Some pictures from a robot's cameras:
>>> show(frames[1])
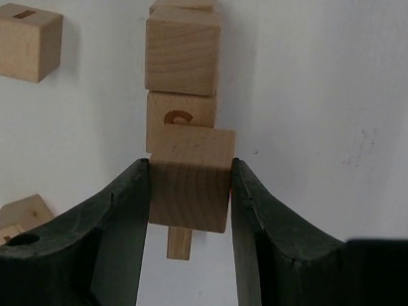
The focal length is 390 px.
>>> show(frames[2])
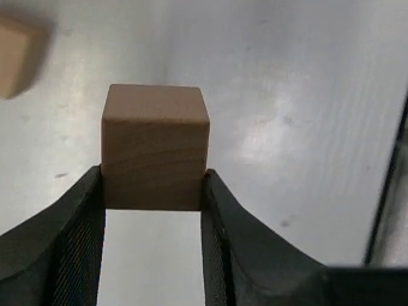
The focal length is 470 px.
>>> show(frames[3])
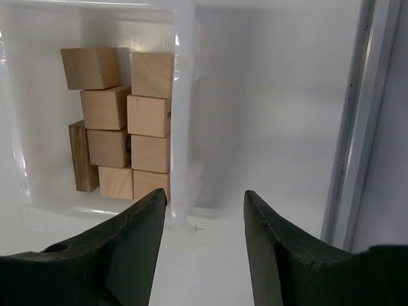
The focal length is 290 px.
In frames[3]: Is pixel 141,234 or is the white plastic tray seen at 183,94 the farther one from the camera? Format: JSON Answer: {"value": "white plastic tray seen at 183,94"}
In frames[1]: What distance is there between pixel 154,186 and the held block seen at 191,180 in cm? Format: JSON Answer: {"value_cm": 1.4}
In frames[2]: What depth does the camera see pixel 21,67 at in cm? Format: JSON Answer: {"value_cm": 19.2}
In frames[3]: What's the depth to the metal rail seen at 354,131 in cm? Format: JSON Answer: {"value_cm": 23.9}
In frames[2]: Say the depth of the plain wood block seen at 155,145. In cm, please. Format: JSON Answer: {"value_cm": 13.5}
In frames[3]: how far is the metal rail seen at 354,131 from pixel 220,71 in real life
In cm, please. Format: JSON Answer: {"value_cm": 12.3}
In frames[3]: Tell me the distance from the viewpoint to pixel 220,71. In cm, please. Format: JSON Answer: {"value_cm": 23.0}
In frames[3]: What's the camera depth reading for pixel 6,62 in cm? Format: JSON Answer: {"value_cm": 19.3}
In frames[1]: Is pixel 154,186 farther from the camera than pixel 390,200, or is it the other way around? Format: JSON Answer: {"value": "pixel 390,200"}
